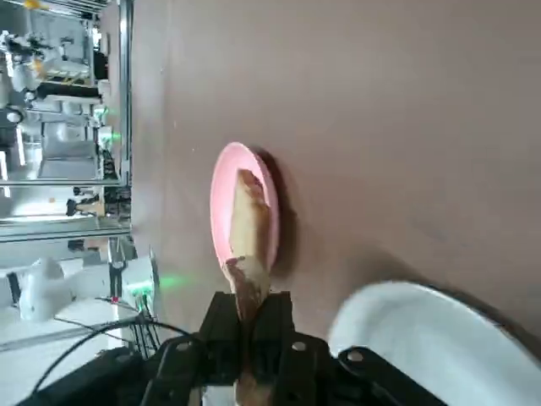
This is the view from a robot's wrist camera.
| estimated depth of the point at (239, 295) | 135 millimeters |
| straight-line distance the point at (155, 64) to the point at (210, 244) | 706 millimeters |
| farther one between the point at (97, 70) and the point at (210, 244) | the point at (97, 70) |
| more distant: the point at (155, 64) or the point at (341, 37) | the point at (155, 64) |
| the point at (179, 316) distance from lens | 892 millimeters |
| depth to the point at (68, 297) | 1040 millimeters |
